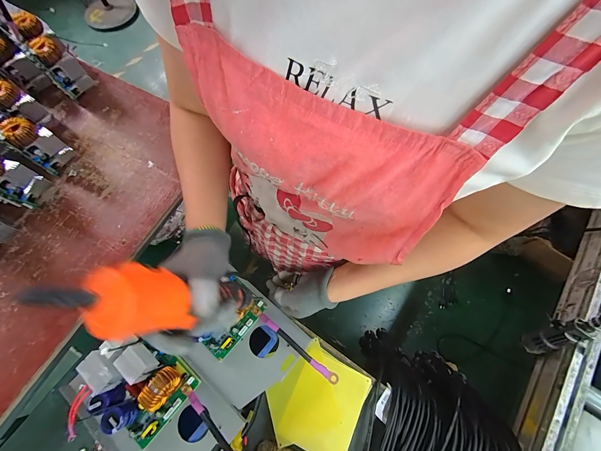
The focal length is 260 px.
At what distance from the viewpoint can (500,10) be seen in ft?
0.409

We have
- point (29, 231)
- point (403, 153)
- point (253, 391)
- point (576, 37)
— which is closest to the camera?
point (576, 37)

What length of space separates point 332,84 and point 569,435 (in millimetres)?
730

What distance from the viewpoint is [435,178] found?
184 millimetres

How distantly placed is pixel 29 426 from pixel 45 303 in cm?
22.9

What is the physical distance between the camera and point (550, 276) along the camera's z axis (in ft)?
3.589

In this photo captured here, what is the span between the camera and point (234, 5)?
17.3 centimetres

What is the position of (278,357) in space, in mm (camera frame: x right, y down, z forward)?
(-39, 237, 468)

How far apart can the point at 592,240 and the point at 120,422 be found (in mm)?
1045

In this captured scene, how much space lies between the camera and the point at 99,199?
1.971 feet

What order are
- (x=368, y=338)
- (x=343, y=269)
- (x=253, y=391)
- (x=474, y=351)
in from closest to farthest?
1. (x=343, y=269)
2. (x=253, y=391)
3. (x=368, y=338)
4. (x=474, y=351)

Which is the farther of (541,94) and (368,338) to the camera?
(368,338)

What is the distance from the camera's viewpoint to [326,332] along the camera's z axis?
1253 mm

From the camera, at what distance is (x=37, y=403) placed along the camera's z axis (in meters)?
0.514

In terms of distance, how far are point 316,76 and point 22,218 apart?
0.761 metres

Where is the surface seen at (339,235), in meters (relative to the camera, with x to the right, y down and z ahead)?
(0.045, 0.011, 0.292)

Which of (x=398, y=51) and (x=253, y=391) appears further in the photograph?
(x=253, y=391)

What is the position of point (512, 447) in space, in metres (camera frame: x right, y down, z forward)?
(0.419, 0.437, 0.511)

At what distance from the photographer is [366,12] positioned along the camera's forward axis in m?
0.147

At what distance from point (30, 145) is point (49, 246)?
0.219 meters

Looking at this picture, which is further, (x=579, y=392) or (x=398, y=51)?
(x=579, y=392)

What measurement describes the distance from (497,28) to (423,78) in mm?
37

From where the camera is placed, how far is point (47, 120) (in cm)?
65.6
